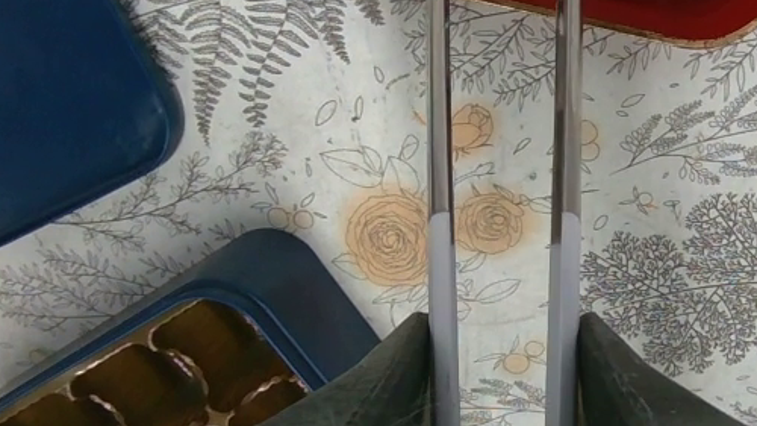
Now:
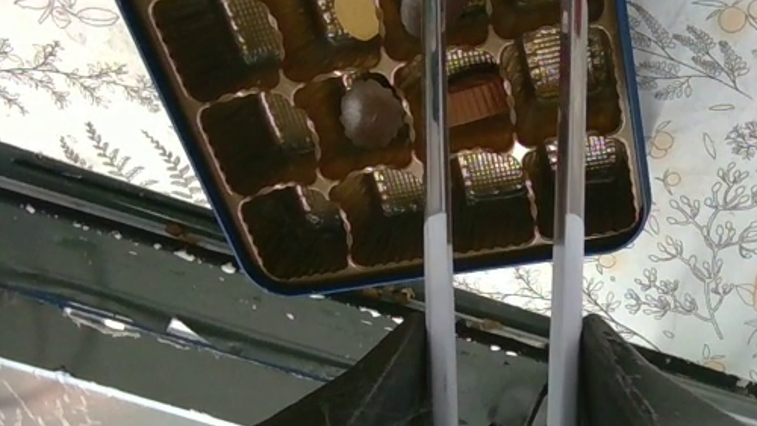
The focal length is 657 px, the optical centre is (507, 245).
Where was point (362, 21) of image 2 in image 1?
out of view
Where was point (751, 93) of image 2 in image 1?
hidden
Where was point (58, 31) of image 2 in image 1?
out of view
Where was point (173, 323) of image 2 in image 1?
out of view
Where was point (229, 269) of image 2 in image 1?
out of view
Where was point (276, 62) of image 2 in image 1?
out of view
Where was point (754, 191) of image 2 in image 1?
out of view
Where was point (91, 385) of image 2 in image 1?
out of view
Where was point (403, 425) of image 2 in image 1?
on the gripper
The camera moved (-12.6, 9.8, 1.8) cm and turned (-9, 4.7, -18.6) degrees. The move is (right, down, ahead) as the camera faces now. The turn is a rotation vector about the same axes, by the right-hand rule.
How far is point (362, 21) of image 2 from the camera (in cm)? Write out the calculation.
Same point in image 1: out of view, so can't triangulate
Depth ~ 26.6 cm
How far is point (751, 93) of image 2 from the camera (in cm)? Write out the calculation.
Same point in image 1: hidden, so can't triangulate
Depth ~ 29.3 cm
